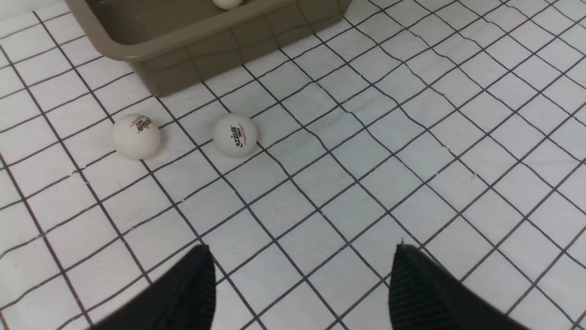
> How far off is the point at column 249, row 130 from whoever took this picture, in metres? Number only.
0.36
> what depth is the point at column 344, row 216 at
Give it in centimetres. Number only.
36
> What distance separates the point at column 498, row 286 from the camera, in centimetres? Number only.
34
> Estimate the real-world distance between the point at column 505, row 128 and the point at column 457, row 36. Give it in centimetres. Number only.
14
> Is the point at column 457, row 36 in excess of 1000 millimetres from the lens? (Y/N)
N
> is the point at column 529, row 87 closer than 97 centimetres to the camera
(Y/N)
Y
